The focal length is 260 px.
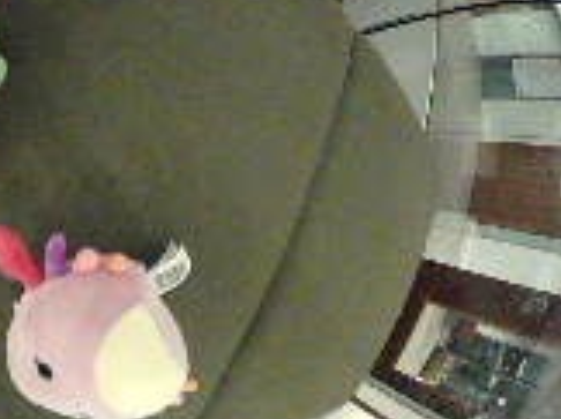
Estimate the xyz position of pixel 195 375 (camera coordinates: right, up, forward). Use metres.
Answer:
(-0.091, -0.205, 0.272)

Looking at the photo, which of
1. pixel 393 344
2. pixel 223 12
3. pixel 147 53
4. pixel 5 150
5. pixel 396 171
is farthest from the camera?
pixel 393 344

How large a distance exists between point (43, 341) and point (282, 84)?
307mm

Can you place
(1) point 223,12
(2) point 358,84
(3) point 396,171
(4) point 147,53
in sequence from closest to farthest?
(4) point 147,53
(1) point 223,12
(2) point 358,84
(3) point 396,171

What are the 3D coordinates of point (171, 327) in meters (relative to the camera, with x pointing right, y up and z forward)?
(-0.069, -0.081, 0.154)

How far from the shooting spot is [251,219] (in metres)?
0.277

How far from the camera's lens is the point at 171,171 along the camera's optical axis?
0.677ft

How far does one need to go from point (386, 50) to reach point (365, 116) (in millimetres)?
2891

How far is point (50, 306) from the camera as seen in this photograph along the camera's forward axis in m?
0.096

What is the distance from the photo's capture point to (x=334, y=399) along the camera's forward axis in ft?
1.934

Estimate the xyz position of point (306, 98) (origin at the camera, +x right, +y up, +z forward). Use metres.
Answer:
(0.036, 0.132, 0.302)

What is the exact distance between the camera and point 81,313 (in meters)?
0.102

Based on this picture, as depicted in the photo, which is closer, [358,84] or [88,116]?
[88,116]

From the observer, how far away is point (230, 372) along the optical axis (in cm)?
31.0

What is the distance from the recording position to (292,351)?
0.388 meters

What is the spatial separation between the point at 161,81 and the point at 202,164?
8.3 centimetres

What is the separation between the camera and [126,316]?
11.9 cm

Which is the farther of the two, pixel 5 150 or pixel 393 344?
pixel 393 344

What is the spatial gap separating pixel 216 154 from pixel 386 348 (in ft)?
5.831

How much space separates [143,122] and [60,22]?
0.358 feet

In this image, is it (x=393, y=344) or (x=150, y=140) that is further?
(x=393, y=344)

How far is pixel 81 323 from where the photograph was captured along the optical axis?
3.96 inches

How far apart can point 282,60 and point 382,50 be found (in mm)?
3048
